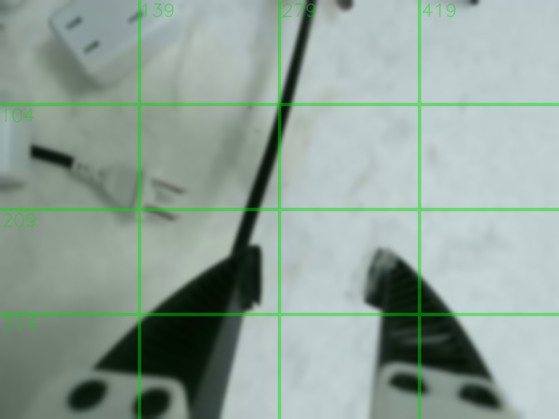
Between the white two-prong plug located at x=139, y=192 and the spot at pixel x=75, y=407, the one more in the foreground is the spot at pixel x=75, y=407.
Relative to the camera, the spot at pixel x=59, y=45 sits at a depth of 18.7 centimeters.
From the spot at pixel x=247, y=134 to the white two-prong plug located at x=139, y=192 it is 5.8 centimeters.
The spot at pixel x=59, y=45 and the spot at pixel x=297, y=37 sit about 11.2 centimeters from each other.
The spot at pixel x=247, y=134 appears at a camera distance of 18.9 centimeters.
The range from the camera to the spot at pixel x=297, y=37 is 18.9 centimeters.
